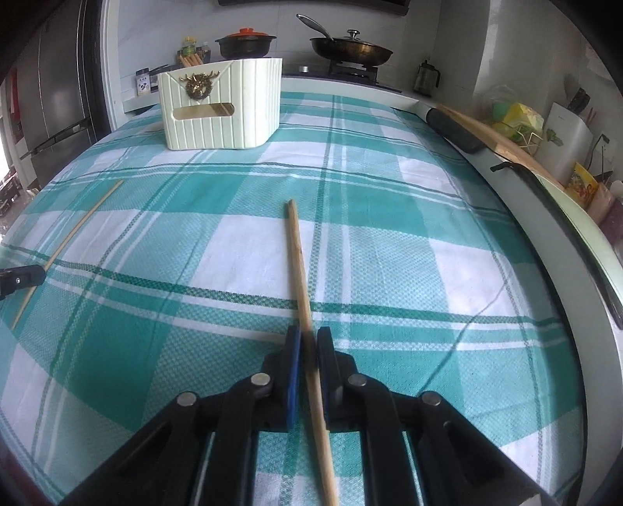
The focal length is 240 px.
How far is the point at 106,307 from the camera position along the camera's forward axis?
0.122 m

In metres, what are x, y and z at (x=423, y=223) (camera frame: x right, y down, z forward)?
(0.110, -0.043, 0.204)

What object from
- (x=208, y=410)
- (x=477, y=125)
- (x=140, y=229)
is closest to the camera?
(x=208, y=410)

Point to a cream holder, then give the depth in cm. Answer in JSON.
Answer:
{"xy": [222, 117], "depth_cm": 24.4}

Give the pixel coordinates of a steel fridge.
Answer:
(58, 97)

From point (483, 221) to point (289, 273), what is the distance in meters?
0.238

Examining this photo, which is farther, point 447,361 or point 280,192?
point 280,192

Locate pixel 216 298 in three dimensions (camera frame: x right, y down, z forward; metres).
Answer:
(-0.056, 0.018, 0.139)

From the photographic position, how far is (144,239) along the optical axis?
0.165 m

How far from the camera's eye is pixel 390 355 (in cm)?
12.4

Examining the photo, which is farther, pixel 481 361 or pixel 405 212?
pixel 405 212

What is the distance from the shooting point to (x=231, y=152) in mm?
274

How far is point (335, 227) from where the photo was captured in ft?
0.618

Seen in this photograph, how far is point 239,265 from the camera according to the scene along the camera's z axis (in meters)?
0.157

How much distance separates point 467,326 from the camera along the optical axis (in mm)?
136

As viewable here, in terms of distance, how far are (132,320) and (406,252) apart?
20.3 cm

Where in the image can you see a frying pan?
[351,49]

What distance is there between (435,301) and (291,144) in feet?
0.870

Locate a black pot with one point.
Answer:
(245, 43)

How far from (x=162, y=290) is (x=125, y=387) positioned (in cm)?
6.9

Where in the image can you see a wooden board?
(502, 140)

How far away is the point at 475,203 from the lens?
24.9cm
